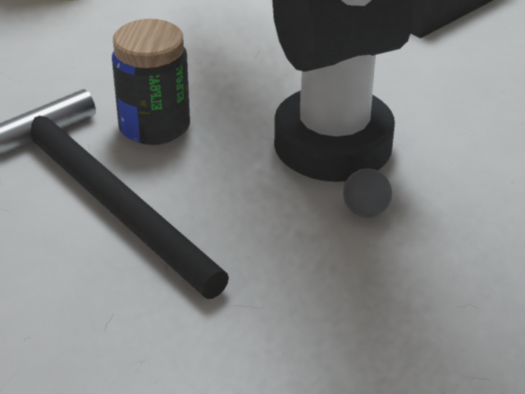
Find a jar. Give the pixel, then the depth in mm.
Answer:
[151,81], 879 mm

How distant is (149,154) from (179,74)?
0.08 metres

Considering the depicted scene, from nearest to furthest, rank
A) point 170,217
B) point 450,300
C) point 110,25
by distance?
point 450,300 < point 170,217 < point 110,25

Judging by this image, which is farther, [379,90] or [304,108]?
[379,90]

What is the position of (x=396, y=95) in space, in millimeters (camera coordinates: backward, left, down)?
(-992, -128, -96)

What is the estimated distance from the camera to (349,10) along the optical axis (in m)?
0.80

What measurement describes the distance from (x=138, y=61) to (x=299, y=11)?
15.0 centimetres

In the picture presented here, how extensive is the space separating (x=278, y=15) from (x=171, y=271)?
0.23 meters

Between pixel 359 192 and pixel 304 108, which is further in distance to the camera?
pixel 304 108

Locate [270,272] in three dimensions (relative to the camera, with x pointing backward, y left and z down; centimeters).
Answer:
(-80.3, -0.6, 5.8)

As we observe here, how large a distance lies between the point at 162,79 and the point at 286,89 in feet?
0.52

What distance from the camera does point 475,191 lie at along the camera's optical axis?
2.890 feet

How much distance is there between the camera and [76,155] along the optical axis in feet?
2.87

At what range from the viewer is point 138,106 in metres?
0.90

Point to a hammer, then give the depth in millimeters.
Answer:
[110,187], 843 millimeters

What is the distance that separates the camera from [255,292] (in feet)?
2.58

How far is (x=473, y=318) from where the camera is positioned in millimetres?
767

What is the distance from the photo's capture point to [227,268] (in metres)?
0.81

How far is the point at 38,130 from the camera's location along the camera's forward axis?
90.5 centimetres
